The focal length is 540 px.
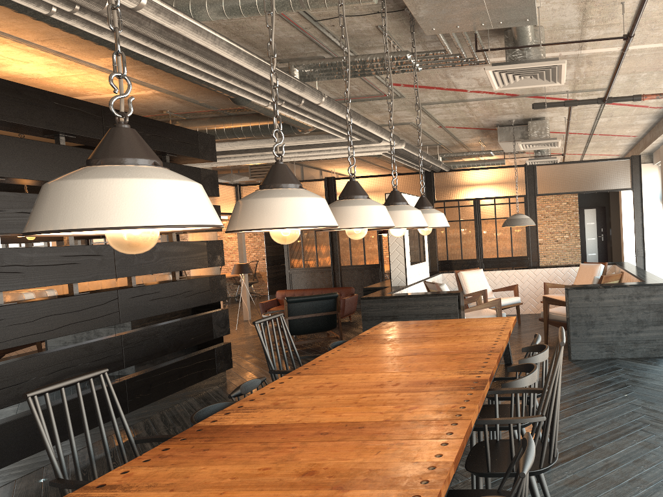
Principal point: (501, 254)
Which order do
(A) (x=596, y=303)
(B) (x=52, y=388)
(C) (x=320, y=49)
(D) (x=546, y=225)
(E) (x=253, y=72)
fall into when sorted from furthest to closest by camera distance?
(D) (x=546, y=225) → (A) (x=596, y=303) → (C) (x=320, y=49) → (E) (x=253, y=72) → (B) (x=52, y=388)

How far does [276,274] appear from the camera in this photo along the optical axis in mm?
16313

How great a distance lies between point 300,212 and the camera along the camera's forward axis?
67.5 inches

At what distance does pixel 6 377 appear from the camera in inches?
142

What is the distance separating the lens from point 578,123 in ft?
27.6

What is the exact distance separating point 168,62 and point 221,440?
2.69m

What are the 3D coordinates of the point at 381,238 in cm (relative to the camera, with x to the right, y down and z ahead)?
(-260, -33, 1161)

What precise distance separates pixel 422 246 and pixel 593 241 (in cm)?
988

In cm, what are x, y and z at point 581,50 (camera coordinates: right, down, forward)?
(72, -185, 490)

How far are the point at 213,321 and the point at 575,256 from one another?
1050cm

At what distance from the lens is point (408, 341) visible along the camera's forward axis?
3696mm

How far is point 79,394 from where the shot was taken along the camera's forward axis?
7.02 ft

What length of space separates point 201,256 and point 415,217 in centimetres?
372

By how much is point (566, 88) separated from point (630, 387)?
11.2 feet

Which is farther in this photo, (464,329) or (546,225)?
(546,225)

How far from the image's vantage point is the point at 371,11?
3795 millimetres

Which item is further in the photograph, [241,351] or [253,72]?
[241,351]

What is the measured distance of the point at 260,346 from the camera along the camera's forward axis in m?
7.98

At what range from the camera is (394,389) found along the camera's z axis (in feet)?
8.38

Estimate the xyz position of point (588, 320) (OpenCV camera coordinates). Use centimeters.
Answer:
(97, 75, 604)

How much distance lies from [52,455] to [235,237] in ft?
50.3

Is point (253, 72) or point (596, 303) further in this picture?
point (596, 303)

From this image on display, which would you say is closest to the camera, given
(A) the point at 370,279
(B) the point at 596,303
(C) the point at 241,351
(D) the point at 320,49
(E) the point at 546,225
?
(D) the point at 320,49
